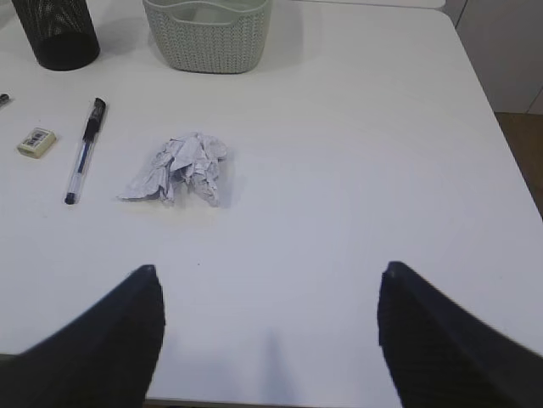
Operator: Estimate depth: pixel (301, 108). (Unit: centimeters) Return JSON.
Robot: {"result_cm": 50.7}
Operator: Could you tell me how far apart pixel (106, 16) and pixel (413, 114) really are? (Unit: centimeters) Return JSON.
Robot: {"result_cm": 46.1}
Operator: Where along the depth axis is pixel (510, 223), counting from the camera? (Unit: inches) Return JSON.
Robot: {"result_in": 16.2}
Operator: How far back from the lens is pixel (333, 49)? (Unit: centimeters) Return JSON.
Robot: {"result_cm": 58.9}
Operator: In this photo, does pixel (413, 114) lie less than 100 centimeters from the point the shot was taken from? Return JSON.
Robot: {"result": true}
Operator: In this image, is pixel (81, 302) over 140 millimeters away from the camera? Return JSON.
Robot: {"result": true}
